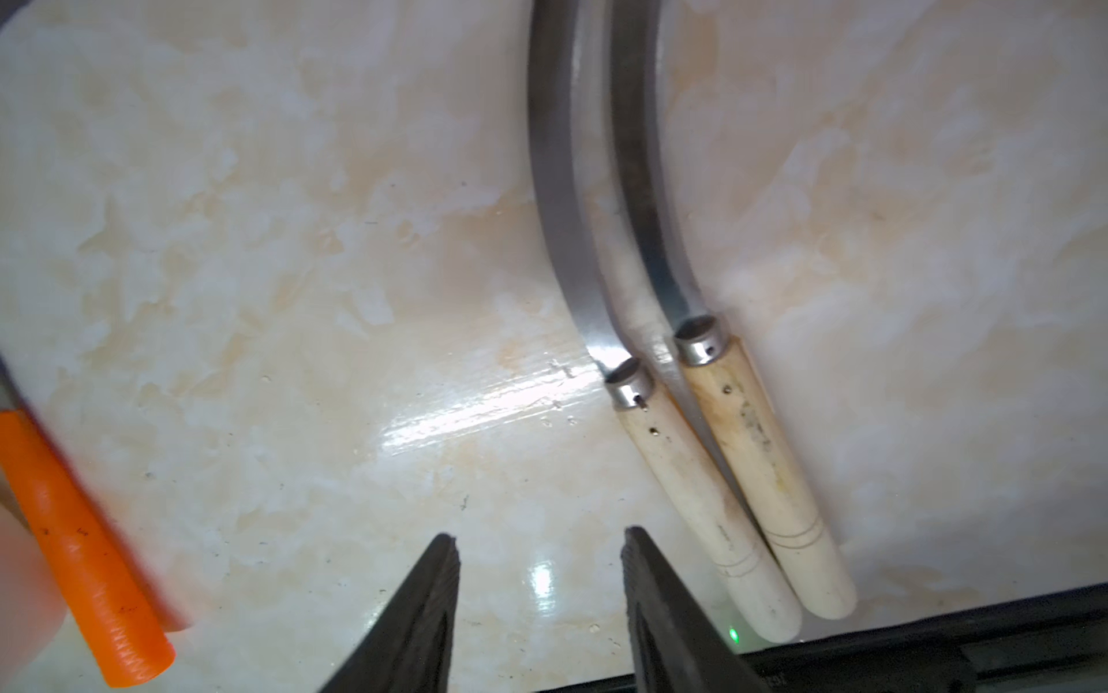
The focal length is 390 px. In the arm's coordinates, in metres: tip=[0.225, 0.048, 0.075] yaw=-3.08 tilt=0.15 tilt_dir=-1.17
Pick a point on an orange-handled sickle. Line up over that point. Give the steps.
Orange-handled sickle: pixel (113, 612)
Going straight down, the gripper lands at: (552, 405)
Offset right in the picture ≈ -0.221 m
Offset up in the picture ≈ -0.111 m
Picture right, in the arm's axes = (cos(yaw), sin(yaw)) = (cos(-3.08), sin(-3.08)) = (-0.998, -0.062)
Picture up, in the arm's axes = (-sin(yaw), cos(yaw)) = (0.062, -0.998)
Move = offset right · picture right + offset up · picture up = -0.221 · (-0.998, -0.062) + (-0.111) · (0.062, -0.998) = (0.214, 0.124) m
New position = tip + move = (0.225, 0.048) + (0.214, 0.124) = (0.439, 0.172) m
Length of the move = √(0.214² + 0.124²) = 0.247 m
Lined up already (within 0.02 m)? 0.247 ≥ 0.02, so no
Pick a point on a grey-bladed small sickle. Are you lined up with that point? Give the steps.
Grey-bladed small sickle: pixel (556, 32)
Going straight down, the gripper lands at: (552, 405)
Offset right in the picture ≈ -0.001 m
Offset up in the picture ≈ 0.121 m
Picture right, in the arm's axes = (cos(yaw), sin(yaw)) = (cos(-3.08), sin(-3.08)) = (-0.998, -0.062)
Picture up, in the arm's axes = (-sin(yaw), cos(yaw)) = (0.062, -0.998)
Move = offset right · picture right + offset up · picture up = -0.001 · (-0.998, -0.062) + 0.121 · (0.062, -0.998) = (0.009, -0.121) m
New position = tip + move = (0.225, 0.048) + (0.009, -0.121) = (0.234, -0.073) m
Length of the move = √(0.009² + (-0.121)²) = 0.121 m
Lined up (within 0.02 m)? 0.121 ≥ 0.02, so no
